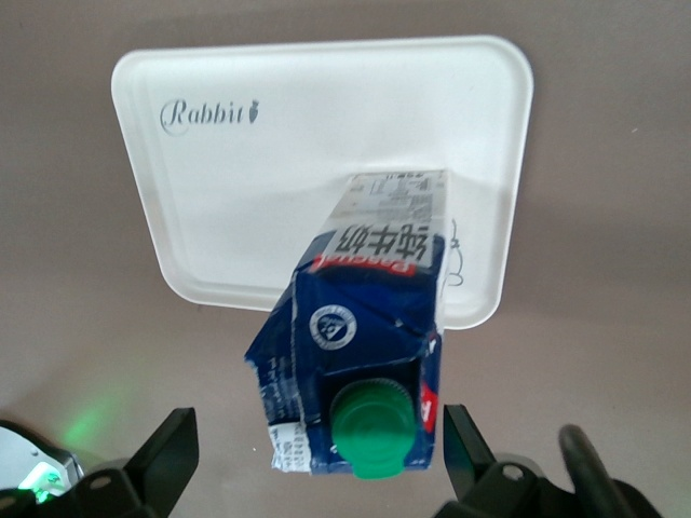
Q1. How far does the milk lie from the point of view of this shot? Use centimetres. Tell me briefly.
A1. 15.2 cm or so.

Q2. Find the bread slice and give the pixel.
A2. No bread slice in view, so I can't say.

